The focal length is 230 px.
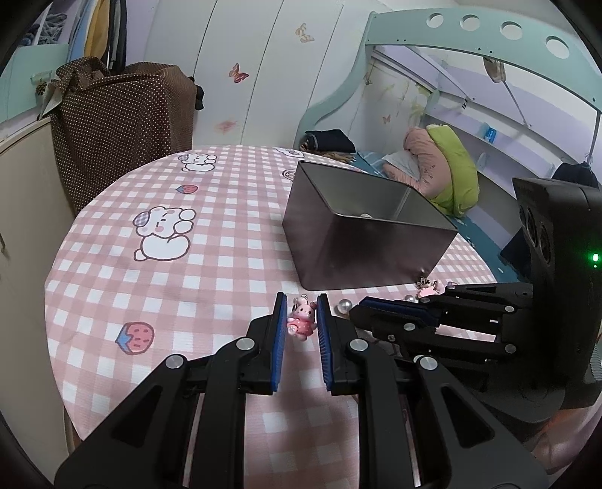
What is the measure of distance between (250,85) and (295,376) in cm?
151.3

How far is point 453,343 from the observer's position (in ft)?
0.290

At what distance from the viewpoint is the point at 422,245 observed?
176 mm

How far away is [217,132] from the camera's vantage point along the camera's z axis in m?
1.296

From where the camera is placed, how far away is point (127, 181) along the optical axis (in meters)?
0.225

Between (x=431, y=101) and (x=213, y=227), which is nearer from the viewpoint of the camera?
(x=213, y=227)

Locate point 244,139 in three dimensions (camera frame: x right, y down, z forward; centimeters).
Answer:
(-37.4, -67.8, 139.7)

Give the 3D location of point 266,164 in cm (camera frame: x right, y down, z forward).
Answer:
(-5.6, -12.5, 35.9)

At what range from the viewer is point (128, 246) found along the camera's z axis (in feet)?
0.501

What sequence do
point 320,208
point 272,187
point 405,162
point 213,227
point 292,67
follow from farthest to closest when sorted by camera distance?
point 405,162 > point 292,67 > point 272,187 > point 213,227 > point 320,208

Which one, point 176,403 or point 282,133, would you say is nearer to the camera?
point 176,403

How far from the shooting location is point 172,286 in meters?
0.140

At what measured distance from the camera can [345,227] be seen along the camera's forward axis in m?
0.141

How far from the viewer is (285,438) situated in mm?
85

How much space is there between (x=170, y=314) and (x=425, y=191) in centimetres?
146.6

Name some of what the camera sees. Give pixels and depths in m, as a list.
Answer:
- round table (113, 286): 0.121 m
- bed (432, 165): 1.224 m
- pink bunny charm (301, 320): 0.122 m

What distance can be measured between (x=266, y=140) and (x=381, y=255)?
1499mm

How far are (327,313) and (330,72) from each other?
65.42 inches
